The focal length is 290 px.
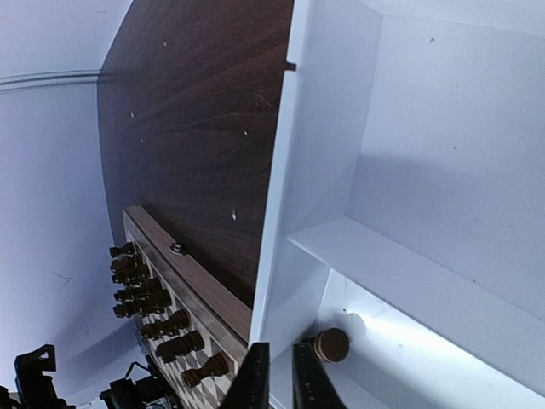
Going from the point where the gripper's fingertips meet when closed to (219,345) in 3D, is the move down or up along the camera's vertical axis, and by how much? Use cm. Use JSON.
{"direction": "down", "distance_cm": 4.5}

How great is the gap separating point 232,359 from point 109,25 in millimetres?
547

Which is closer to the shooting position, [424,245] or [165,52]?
[424,245]

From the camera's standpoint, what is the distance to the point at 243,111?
0.512 ft

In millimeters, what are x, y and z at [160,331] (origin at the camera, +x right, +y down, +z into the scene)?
(-94, 104, 204)

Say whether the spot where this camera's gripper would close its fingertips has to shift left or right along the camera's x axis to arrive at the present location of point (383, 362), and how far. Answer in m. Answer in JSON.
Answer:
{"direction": "right", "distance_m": 0.045}

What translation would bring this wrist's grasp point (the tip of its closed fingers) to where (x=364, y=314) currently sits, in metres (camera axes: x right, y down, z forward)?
(0.035, -0.007, 0.019)

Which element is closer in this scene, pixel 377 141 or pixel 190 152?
pixel 377 141

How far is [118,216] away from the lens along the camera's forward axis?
1.646ft

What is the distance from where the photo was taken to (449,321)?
61 millimetres

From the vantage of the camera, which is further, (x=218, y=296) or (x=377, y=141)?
(x=218, y=296)

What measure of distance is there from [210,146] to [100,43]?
0.493 m

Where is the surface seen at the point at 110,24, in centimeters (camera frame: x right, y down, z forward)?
(-29.7, -31.7, 38.8)

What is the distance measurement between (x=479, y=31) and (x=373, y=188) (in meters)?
0.066

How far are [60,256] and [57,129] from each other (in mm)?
322

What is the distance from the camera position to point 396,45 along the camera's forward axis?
8.2 cm

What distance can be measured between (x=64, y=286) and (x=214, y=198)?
2.258 feet

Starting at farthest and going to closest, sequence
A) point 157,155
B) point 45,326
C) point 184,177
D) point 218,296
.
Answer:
1. point 45,326
2. point 157,155
3. point 184,177
4. point 218,296

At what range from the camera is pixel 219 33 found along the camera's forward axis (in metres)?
0.162

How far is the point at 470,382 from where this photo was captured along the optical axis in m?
0.077

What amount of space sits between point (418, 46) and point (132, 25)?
1.272 ft

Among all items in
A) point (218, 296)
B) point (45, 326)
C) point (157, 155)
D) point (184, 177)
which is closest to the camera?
point (218, 296)

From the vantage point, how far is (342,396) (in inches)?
4.38

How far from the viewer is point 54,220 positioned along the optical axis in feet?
1.903

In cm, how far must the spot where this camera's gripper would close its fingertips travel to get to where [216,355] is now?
11.8

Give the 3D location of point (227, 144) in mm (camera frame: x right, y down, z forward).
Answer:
(-30, -35, 173)

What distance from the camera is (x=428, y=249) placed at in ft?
0.288
